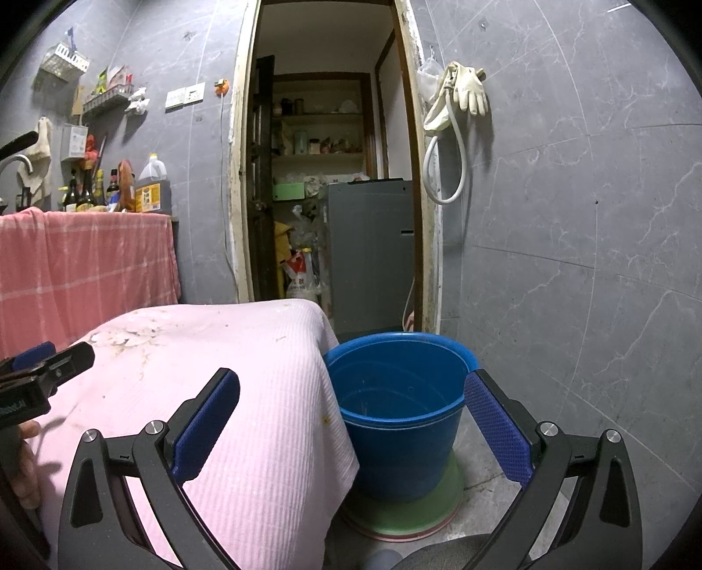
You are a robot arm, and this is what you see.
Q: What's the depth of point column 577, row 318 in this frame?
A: approx. 45.5 cm
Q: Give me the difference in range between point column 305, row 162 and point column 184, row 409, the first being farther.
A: approx. 196.3 cm
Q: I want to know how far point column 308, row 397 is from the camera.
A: approx. 24.7 cm
